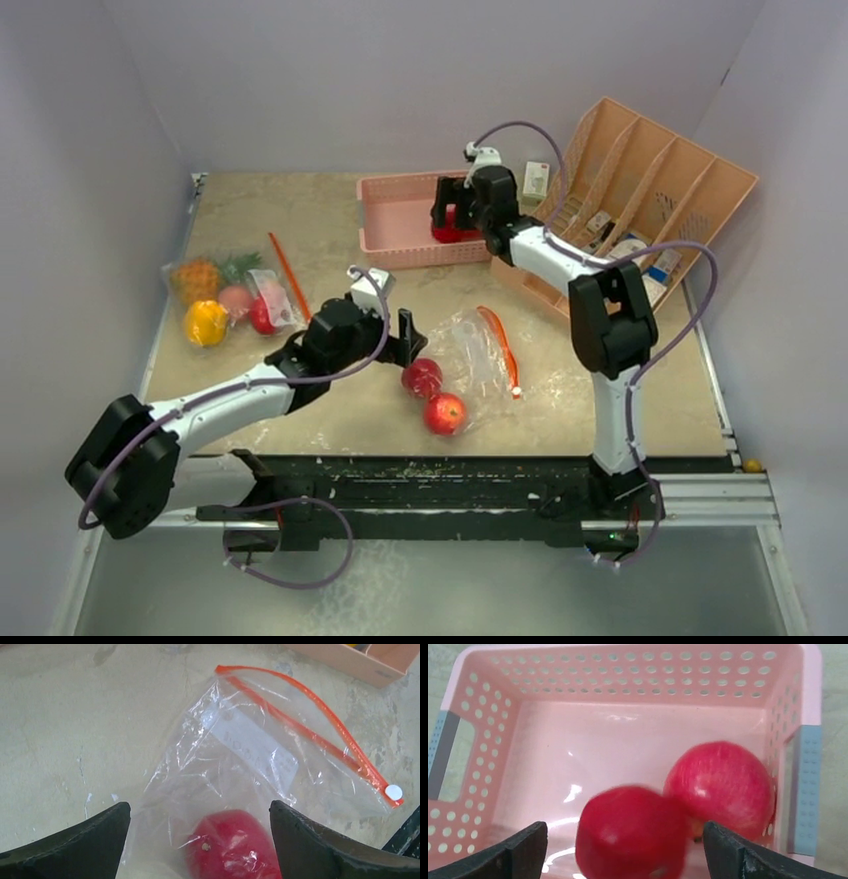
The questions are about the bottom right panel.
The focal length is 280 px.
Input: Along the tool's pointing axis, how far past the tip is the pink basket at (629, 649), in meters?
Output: 0.145
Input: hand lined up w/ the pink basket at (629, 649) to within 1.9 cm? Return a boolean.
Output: False
